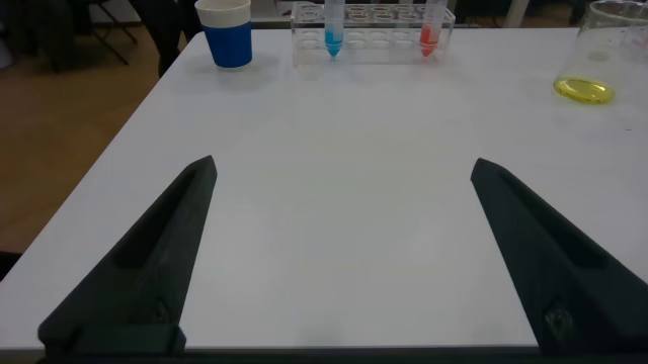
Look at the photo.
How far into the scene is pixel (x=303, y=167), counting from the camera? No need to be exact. roughly 339 mm
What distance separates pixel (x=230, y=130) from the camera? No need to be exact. roughly 387 mm
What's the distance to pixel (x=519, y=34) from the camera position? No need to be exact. roughly 604 mm
